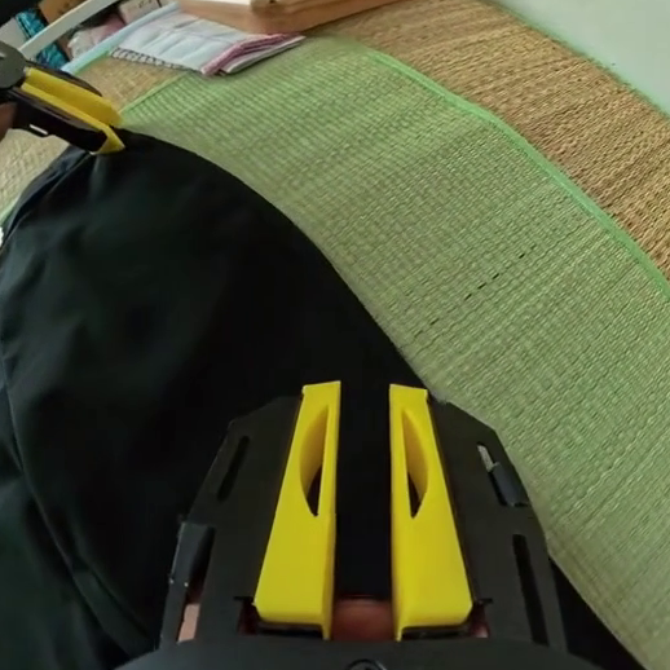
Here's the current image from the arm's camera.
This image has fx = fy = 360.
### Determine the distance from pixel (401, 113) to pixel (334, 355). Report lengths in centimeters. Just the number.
26.4

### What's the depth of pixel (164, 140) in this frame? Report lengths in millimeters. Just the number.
365

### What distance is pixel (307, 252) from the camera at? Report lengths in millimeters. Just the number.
273

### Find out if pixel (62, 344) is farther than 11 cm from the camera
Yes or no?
Yes.

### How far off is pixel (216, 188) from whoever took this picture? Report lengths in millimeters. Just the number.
307

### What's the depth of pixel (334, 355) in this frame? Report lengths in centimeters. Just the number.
24.3

